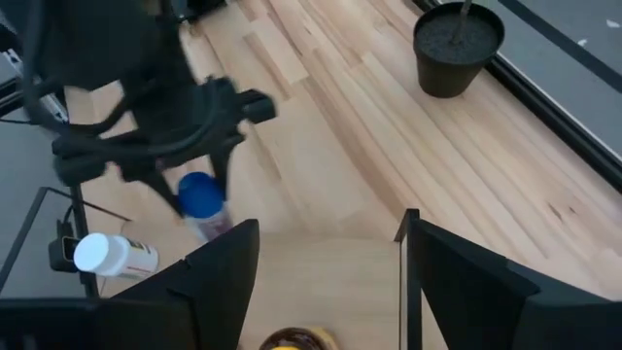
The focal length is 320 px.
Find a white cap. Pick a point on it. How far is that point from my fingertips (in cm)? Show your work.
Where the fingertips would meet: pixel (339, 231), depth ≈ 10.9 cm
White cap: pixel (95, 254), depth ≈ 35.6 cm
Forward = object depth - fingertip depth = 35.6 - 10.9 = 24.7 cm
Right of the fingertips ≈ -25.3 cm
Down from the fingertips ≈ 6.9 cm
Distance = √(forward² + right² + down²) = √(24.7² + (-25.3)² + 6.9²) = 36.0 cm
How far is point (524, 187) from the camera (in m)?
0.439
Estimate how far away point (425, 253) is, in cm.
9.5
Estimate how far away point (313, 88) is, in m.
0.570
